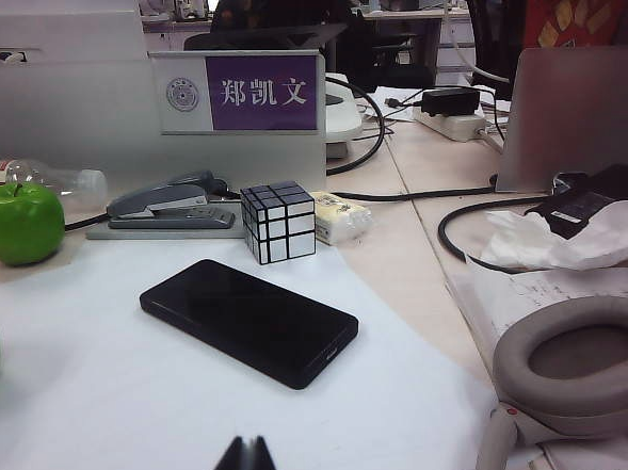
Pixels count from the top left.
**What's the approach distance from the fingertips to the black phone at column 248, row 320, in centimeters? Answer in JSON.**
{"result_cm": 22.3}

